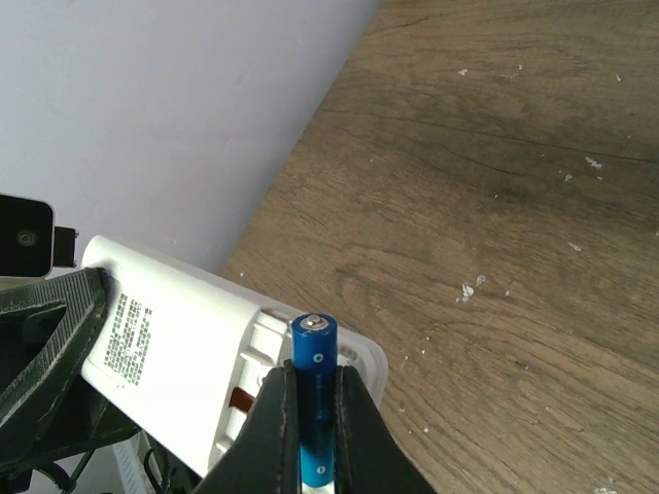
closer one? the spot at (166, 119) / the spot at (406, 417)
[a] the spot at (166, 119) [b] the spot at (406, 417)
Answer: b
How far from the spot at (406, 417) is the spot at (115, 73)?
[a] 79.5 centimetres [b] 50.2 centimetres
Answer: b
Looking at this photo, what's the depth of the spot at (115, 73)?
[a] 95.7 centimetres [b] 12.4 centimetres [c] 24.5 centimetres [d] 48.5 centimetres
Answer: d
Please report the distance between the lens and the spot at (370, 346).
[a] 3.7 centimetres [b] 10.4 centimetres [c] 6.2 centimetres
Answer: b
What is the depth value of the spot at (192, 46)?
[a] 29.3 centimetres [b] 52.1 centimetres [c] 16.5 centimetres [d] 9.3 centimetres
Answer: b
how far away is the spot at (444, 377) from the camera in this shot
[a] 32.4 centimetres [b] 8.6 centimetres [c] 13.4 centimetres [d] 20.8 centimetres
Answer: a
How much is the distance from the spot at (166, 119) to the spot at (370, 346)?
[a] 52.7 centimetres [b] 96.8 centimetres
Answer: a
